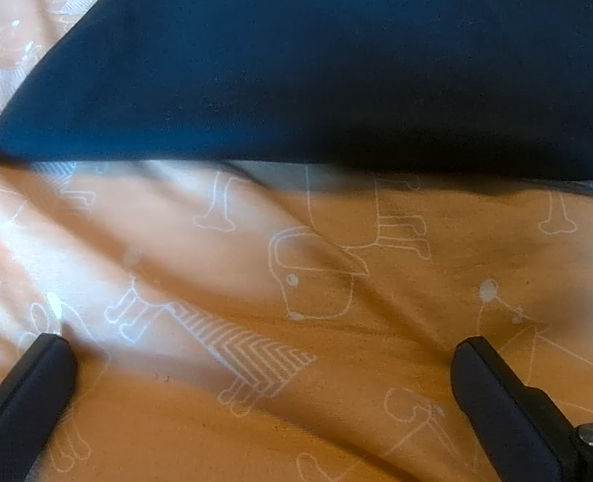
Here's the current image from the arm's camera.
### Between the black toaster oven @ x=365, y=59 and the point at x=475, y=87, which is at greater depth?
Can't see any black toaster oven

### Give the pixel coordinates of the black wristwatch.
Black wristwatch not found

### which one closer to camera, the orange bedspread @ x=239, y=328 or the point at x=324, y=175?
The orange bedspread @ x=239, y=328

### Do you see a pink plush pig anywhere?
Nope

